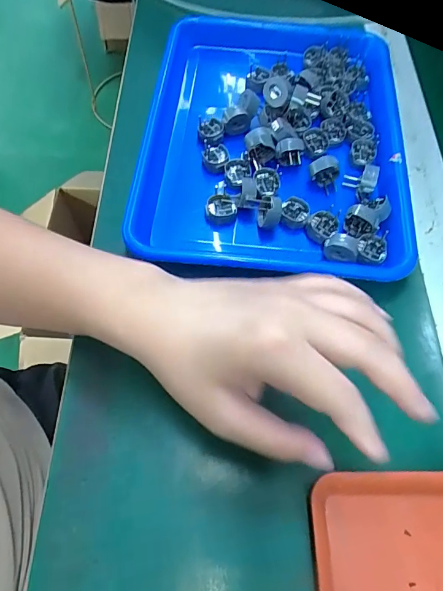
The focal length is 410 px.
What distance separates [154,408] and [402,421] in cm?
18.1

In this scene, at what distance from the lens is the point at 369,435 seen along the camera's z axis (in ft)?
0.674

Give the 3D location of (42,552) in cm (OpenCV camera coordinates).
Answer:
(-11.7, 16.8, 27.0)

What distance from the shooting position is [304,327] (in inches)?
8.03

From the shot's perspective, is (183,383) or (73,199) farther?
(73,199)

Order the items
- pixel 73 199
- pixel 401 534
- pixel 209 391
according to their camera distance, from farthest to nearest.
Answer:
pixel 73 199 → pixel 401 534 → pixel 209 391

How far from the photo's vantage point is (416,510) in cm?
27.6

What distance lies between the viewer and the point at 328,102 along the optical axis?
430 millimetres

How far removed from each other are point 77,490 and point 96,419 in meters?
0.048

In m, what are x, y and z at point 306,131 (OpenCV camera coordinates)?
(0.088, -0.169, 0.426)

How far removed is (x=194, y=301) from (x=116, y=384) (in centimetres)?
11.5

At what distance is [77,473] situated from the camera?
0.947 ft

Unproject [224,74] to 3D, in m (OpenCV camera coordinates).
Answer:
(0.004, -0.290, 0.540)

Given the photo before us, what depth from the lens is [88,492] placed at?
0.939 ft

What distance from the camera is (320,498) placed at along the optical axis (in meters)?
0.269

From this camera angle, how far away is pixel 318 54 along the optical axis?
0.481 metres

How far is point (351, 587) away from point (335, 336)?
169mm

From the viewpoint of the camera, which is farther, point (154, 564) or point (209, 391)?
point (154, 564)

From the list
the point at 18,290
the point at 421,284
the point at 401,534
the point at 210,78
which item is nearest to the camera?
the point at 401,534

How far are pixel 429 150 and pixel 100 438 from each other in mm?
429

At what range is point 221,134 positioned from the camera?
17.00 inches

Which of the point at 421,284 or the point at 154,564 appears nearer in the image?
the point at 154,564

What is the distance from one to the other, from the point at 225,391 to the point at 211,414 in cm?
1.8
